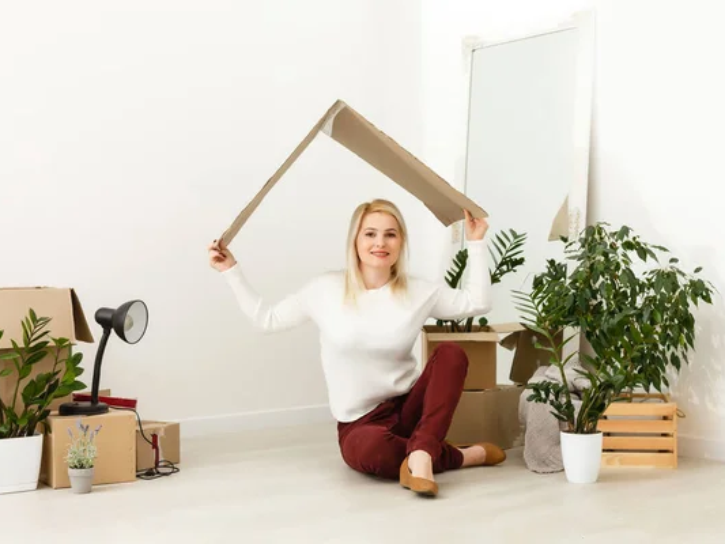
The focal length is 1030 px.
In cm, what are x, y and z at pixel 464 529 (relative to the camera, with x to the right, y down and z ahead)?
(25, 63, 249)

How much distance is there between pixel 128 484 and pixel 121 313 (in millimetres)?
516

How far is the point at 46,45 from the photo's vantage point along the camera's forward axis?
12.1 ft

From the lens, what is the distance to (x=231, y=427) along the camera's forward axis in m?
4.16

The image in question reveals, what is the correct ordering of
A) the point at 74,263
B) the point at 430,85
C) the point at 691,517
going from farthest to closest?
the point at 430,85
the point at 74,263
the point at 691,517

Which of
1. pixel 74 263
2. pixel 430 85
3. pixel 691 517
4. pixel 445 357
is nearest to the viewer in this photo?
pixel 691 517

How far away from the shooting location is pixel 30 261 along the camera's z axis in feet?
12.0

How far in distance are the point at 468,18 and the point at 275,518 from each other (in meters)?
2.62

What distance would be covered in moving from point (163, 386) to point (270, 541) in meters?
1.68

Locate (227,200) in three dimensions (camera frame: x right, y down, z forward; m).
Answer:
(-0.54, -0.29, 4.15)

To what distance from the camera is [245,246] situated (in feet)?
13.8

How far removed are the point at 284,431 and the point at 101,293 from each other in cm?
92

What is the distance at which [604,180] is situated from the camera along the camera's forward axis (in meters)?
3.81

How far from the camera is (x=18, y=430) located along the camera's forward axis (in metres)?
3.05

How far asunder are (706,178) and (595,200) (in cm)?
49

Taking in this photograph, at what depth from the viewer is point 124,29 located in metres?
3.88

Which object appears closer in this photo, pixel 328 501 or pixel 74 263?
pixel 328 501

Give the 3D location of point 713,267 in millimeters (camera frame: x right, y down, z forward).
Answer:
(1177, -16, 3428)

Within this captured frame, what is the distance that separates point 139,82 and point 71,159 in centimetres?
41

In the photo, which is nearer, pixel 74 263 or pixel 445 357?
pixel 445 357

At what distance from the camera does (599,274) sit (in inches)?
126

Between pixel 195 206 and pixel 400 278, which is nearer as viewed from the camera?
pixel 400 278

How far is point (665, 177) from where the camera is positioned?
11.7 feet
